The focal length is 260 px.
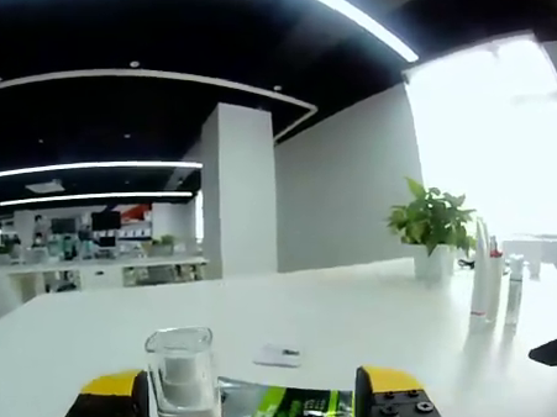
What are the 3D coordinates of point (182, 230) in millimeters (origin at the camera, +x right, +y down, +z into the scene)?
(-1845, 386, 4805)

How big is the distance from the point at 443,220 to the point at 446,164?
1705 mm

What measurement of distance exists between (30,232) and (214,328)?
5857 mm

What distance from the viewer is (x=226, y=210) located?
286.2 cm

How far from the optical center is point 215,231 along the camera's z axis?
2884mm

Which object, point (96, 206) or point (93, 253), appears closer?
point (93, 253)

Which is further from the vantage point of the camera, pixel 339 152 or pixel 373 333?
pixel 339 152

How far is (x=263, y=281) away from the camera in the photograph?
926 millimetres

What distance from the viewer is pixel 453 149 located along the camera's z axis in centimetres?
201.8

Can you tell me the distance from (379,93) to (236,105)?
171.0 cm

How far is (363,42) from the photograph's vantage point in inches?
82.65

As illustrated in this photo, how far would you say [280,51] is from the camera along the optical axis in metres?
2.292

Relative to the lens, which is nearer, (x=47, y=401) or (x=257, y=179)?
(x=47, y=401)

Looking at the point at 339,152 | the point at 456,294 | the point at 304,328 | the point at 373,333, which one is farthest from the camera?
the point at 339,152

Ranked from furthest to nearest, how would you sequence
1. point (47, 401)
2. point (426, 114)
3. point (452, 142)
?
1. point (426, 114)
2. point (452, 142)
3. point (47, 401)

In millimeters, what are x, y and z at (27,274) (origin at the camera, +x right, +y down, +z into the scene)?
(-2553, 543, 1702)

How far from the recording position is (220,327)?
1.424 ft

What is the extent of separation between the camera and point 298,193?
11.956 ft

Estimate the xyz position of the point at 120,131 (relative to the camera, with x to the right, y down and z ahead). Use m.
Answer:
(-2.259, -1.245, 3.265)

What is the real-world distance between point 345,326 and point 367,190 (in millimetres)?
2521

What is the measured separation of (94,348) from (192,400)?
13.94 inches

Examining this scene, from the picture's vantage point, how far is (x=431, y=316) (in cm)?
43.0

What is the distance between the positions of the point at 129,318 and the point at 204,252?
2724mm
